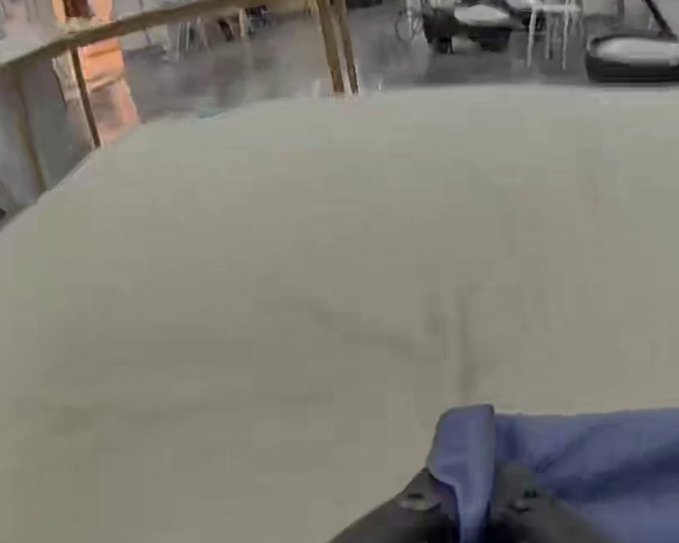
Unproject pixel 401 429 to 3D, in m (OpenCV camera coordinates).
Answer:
(0.038, 0.106, 0.310)

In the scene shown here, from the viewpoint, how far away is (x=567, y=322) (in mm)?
356

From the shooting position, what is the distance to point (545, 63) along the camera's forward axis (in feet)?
9.803

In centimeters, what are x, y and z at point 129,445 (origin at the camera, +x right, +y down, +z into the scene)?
(-16.9, 13.2, 34.2)

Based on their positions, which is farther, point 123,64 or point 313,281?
point 123,64

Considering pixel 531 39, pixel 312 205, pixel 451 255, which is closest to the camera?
pixel 451 255

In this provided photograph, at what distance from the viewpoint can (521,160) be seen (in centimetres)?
63.1

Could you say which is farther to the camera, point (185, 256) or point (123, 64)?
point (123, 64)

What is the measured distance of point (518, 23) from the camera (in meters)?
3.263

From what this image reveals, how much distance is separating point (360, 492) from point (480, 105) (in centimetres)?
80.7

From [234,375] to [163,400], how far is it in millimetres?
65

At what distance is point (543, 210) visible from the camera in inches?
20.00

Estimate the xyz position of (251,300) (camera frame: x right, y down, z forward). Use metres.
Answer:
(-0.086, 0.028, 0.465)

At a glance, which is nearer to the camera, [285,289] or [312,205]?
[285,289]

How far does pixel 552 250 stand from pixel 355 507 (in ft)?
1.031

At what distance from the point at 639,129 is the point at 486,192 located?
1.261 ft

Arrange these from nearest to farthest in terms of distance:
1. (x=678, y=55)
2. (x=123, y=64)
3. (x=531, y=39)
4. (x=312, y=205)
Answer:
(x=312, y=205), (x=678, y=55), (x=531, y=39), (x=123, y=64)

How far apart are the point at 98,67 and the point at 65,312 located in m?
7.141

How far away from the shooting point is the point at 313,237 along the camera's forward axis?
544mm

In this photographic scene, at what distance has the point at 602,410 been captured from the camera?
0.918 ft

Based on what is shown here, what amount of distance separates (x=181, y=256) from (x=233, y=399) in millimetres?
256

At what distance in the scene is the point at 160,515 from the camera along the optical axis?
28.8 centimetres

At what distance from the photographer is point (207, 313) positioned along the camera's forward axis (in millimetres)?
461
